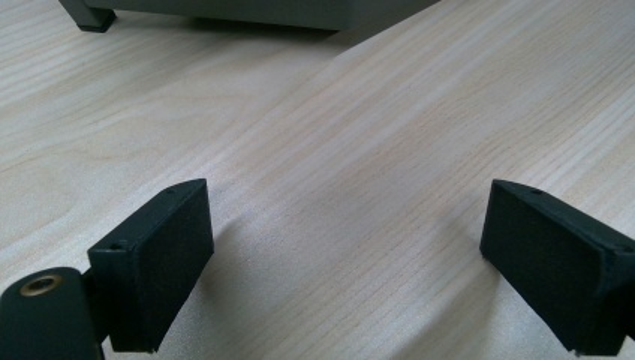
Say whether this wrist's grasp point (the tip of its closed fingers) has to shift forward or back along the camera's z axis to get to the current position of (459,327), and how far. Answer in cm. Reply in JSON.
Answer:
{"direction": "back", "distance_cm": 2.4}

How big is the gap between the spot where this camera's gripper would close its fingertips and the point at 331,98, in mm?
44

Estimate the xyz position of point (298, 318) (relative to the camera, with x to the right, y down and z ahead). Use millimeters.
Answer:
(-5, 39, 91)

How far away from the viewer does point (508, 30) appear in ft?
0.496

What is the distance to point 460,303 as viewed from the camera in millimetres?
93

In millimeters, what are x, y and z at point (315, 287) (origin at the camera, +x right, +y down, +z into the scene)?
(-1, 31, 96)

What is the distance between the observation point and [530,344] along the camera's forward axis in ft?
0.275

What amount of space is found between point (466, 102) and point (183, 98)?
0.375ft

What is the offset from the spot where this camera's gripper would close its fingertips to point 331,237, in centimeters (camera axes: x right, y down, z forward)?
(-0.5, 1.1, -1.1)

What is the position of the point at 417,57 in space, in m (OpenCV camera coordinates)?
(0.043, -0.054, 0.142)

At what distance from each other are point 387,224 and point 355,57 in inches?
3.05

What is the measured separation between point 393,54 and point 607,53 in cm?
9.5

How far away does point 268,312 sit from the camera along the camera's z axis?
9.2cm

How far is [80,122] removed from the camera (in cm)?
12.7

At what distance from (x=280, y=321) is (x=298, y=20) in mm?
116

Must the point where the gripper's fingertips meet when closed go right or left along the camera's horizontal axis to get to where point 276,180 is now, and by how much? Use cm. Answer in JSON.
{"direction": "left", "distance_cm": 2.4}

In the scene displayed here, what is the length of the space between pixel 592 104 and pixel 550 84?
0.017 meters

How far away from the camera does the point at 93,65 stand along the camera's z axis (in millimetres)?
143

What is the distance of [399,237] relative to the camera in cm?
10.3

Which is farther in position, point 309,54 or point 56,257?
point 309,54

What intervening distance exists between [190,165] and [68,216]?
43mm

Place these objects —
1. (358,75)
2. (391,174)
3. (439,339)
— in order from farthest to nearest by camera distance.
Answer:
(358,75)
(391,174)
(439,339)

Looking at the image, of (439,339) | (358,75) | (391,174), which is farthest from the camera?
(358,75)

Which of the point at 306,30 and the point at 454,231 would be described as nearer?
the point at 454,231

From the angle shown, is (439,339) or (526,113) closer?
(439,339)

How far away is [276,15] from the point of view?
0.448 ft

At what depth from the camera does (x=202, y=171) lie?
0.116 meters
